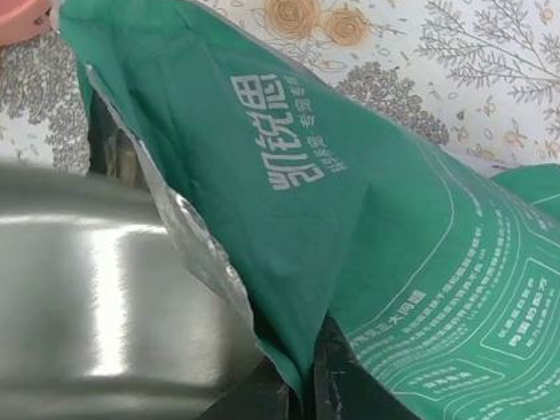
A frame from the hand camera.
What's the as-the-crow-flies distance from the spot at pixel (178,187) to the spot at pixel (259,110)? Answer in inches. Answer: 1.1
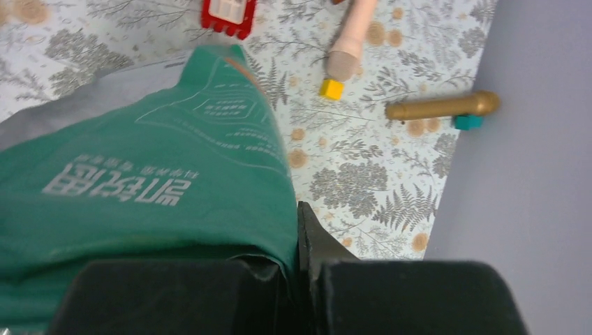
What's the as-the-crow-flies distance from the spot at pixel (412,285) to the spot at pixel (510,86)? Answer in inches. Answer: 26.7
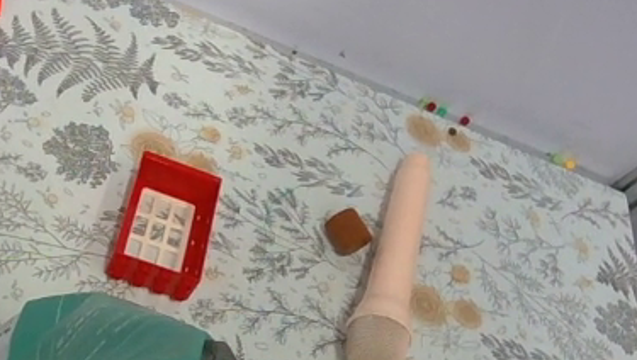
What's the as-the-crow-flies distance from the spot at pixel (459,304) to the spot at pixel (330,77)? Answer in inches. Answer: 10.1
